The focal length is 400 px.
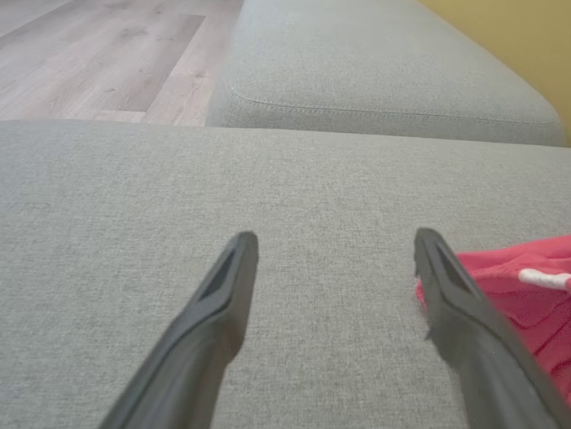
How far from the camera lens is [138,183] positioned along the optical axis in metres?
0.304

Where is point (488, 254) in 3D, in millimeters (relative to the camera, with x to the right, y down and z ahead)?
(113, 22, 210)

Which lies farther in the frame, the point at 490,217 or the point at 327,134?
the point at 327,134

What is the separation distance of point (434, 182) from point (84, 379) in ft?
0.880

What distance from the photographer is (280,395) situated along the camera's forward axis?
178 mm

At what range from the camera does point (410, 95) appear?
56.3 centimetres

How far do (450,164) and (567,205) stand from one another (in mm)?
102

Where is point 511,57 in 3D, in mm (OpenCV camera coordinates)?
(483, -338, 793)

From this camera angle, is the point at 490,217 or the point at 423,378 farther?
the point at 490,217

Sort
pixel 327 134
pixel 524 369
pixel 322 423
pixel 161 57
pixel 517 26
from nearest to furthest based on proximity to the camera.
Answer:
1. pixel 524 369
2. pixel 322 423
3. pixel 327 134
4. pixel 517 26
5. pixel 161 57

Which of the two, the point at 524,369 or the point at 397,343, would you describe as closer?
the point at 524,369

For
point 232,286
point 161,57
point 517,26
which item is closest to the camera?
point 232,286

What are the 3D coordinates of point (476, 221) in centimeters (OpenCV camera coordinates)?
(13.7, 0.5, 27.3)

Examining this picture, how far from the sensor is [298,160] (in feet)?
1.126

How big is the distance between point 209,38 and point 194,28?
6.81 inches

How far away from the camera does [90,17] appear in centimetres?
201.7

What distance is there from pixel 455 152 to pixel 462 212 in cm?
12.2

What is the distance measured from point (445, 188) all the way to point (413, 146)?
0.301 ft

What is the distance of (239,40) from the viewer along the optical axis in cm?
73.8

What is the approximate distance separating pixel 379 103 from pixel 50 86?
1.218 m

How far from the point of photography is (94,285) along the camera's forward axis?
8.90 inches

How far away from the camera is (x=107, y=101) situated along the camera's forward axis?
50.57 inches

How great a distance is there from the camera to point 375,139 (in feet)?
1.316
